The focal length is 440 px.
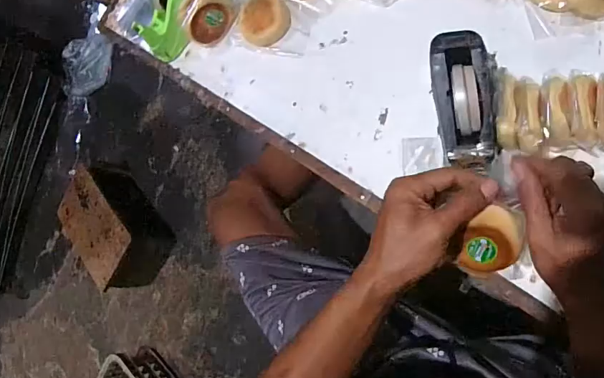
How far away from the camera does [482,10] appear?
0.568m

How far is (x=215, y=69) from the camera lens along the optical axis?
2.458 feet

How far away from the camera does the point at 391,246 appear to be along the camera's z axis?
0.339 meters

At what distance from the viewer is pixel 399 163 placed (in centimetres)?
59.2

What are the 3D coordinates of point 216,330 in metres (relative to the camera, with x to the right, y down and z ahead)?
(-0.208, 0.321, 0.980)

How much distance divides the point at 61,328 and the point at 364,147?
1.098 m

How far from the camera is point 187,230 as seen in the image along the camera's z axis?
3.498 ft

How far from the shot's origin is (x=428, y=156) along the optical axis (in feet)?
1.893

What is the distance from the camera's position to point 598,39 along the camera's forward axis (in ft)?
1.623

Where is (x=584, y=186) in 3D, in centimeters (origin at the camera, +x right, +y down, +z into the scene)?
(21.4, -0.6, 28.8)

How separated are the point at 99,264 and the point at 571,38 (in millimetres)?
1004

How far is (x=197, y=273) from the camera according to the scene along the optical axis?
1.031 meters

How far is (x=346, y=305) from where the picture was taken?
1.154 ft

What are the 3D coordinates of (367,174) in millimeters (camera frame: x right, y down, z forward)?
(91, -21, 608)
